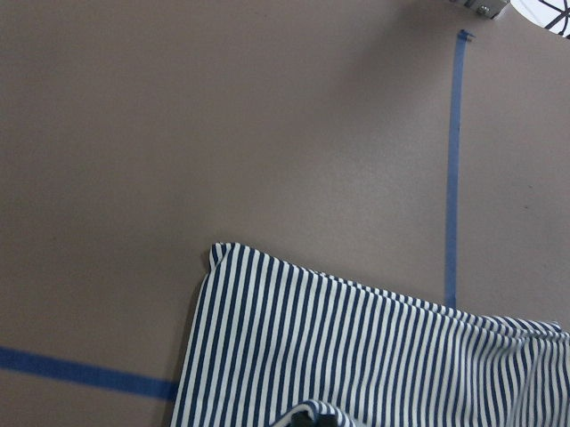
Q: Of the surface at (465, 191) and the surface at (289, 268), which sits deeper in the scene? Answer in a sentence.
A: Of the surface at (465, 191) and the surface at (289, 268), the one with the larger depth is the surface at (465, 191).
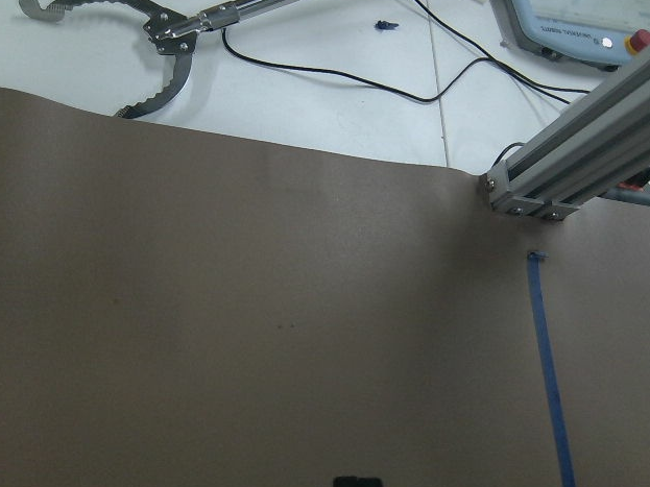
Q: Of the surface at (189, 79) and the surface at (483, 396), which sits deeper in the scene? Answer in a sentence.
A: Of the surface at (189, 79) and the surface at (483, 396), the one with the larger depth is the surface at (189, 79).
